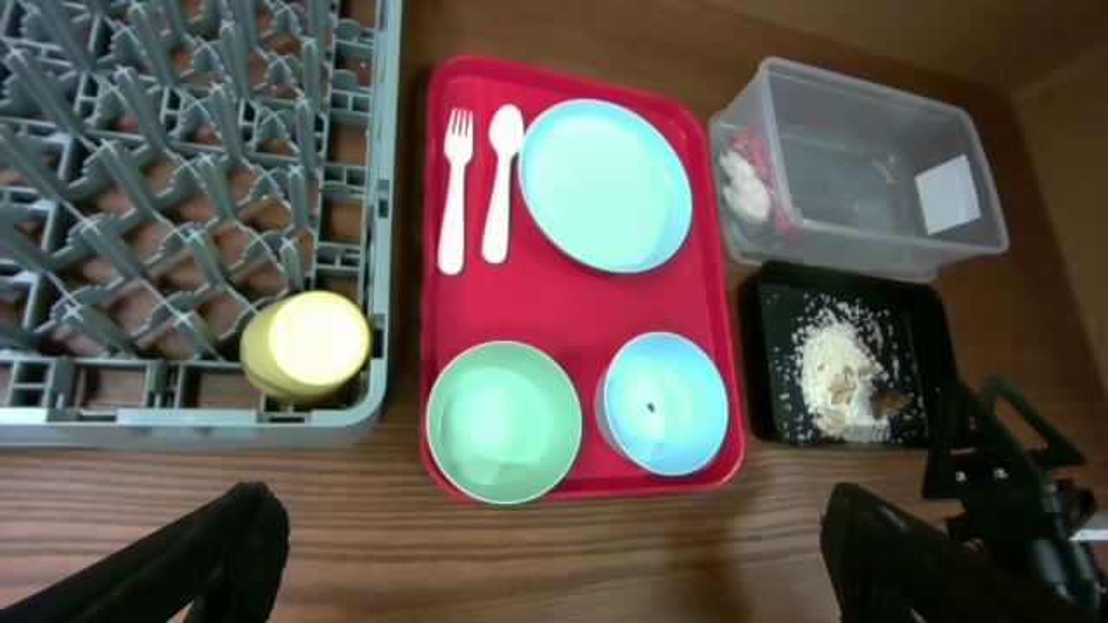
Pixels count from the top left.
A gripper closing on the yellow cup needs an opening of about 7.5 centimetres.
